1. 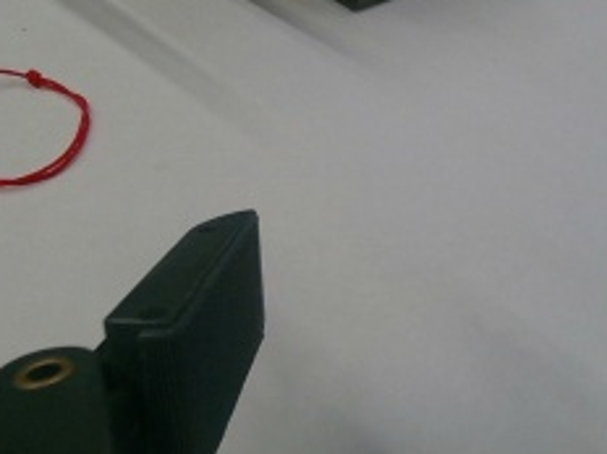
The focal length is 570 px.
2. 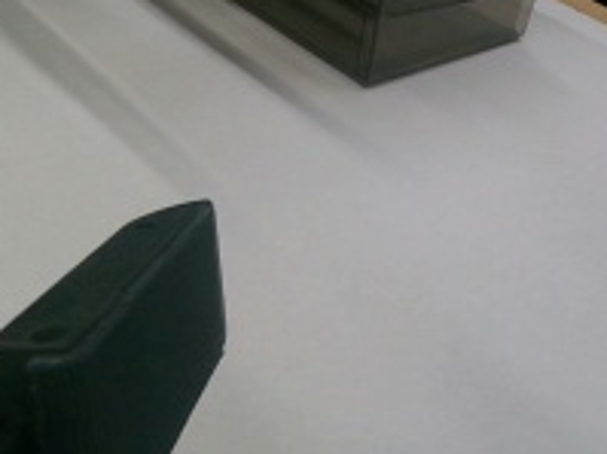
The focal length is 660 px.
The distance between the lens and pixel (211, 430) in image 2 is 0.167 meters.
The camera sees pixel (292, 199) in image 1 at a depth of 0.189 meters.
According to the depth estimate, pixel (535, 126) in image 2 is 0.301 meters from the camera.
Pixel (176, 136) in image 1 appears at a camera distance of 0.209 meters.
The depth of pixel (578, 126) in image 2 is 0.306 meters.
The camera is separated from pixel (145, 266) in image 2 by 0.081 meters.
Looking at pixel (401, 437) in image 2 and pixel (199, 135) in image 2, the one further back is pixel (199, 135) in image 2.
